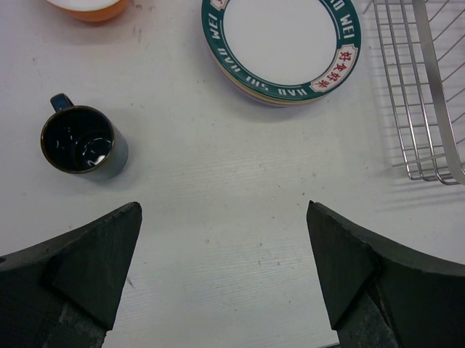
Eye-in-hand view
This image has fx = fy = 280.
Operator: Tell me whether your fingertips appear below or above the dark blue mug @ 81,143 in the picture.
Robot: Below
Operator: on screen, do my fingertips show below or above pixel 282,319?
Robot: Above
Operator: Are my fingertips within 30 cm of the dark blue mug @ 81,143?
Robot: Yep
